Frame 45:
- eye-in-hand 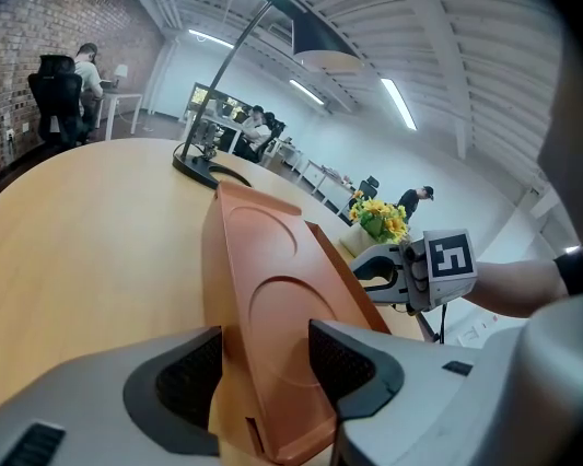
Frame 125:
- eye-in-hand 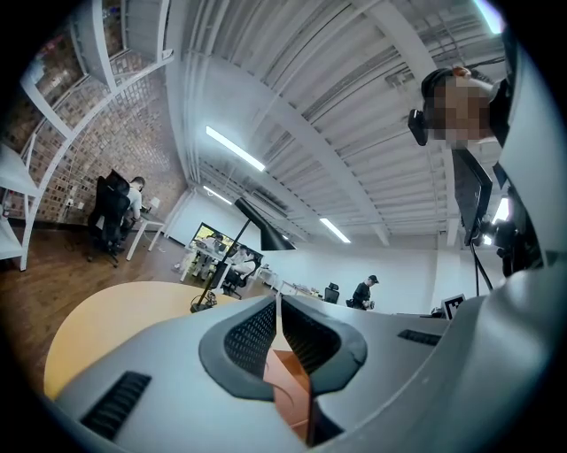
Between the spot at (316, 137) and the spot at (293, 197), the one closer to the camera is the spot at (316, 137).
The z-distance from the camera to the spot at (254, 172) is 311.6cm.
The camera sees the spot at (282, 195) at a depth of 343.5cm.
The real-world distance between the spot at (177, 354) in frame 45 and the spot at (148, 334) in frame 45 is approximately 9.1cm.
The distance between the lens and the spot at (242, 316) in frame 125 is 6.4cm.
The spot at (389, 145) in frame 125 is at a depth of 148.7cm.
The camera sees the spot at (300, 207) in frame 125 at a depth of 367.4cm.
